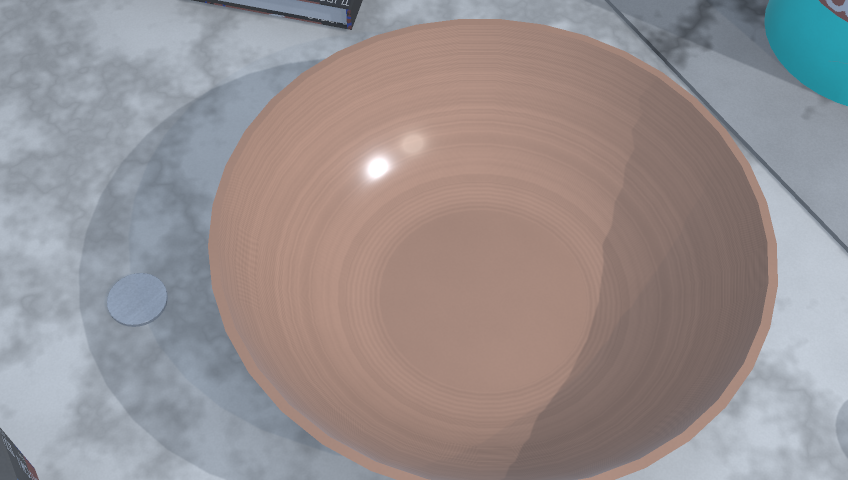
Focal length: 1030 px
Input: Estimate the distance between the camera and the bowl seen at (493, 255). Measure in centimeters. Number only.
Output: 38.4
Input: Determine the distance from the surface at (743, 79) to the coin seen at (137, 299). Measure in centimeters. Number only.
Output: 26.1
Input: How far is the coin seen at (137, 299) from me, looking through this camera, in centimeters? Number only.
Output: 37.4
Input: From this vantage point, how far off is the surface at (695, 444), in centimeters? Number only.
Output: 35.0
